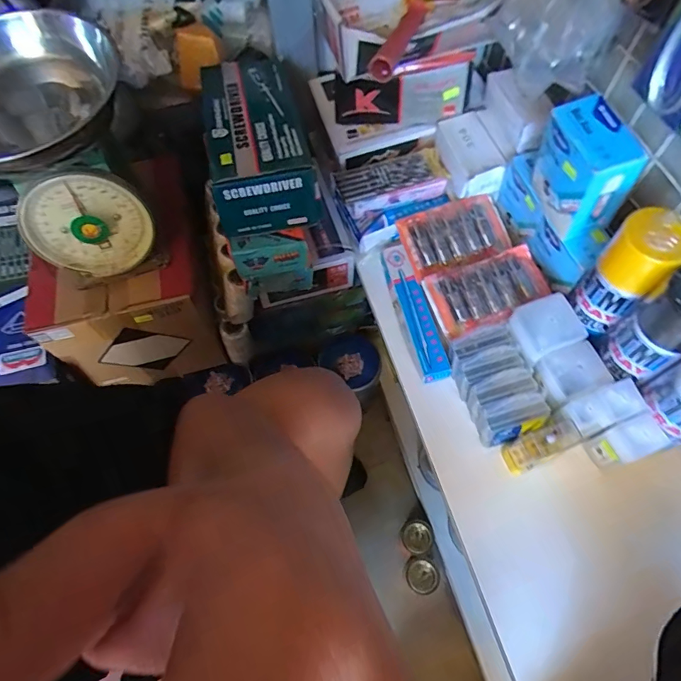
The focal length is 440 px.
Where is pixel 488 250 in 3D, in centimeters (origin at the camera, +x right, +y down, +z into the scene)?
(19.8, -12.0, 59.4)

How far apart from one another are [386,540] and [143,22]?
960 mm

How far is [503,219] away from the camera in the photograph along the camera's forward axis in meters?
0.642

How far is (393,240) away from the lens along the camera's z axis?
659 mm

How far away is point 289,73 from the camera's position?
0.689 metres

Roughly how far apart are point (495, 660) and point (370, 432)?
41.4 centimetres

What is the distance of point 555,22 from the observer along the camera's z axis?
17.84 inches

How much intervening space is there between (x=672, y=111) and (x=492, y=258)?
24.9 centimetres

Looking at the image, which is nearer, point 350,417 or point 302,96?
point 350,417

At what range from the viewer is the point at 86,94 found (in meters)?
0.520

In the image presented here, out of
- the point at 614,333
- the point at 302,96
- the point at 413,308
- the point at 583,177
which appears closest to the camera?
the point at 583,177

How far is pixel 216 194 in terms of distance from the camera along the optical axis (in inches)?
19.64

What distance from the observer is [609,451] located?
477 mm

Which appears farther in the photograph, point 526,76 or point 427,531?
point 427,531

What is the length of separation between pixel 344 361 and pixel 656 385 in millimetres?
485

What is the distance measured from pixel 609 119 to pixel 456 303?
0.789 feet

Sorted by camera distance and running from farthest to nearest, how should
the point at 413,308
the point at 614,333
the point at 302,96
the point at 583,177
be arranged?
1. the point at 302,96
2. the point at 413,308
3. the point at 614,333
4. the point at 583,177

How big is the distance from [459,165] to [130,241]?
0.457 metres

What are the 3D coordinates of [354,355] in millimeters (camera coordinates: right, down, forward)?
(25, 27, 812)

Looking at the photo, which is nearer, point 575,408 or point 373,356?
point 575,408

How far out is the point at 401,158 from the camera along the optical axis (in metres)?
0.652

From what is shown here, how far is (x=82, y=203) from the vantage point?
520 mm

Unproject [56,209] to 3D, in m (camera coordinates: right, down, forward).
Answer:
(-0.329, -0.151, 0.513)
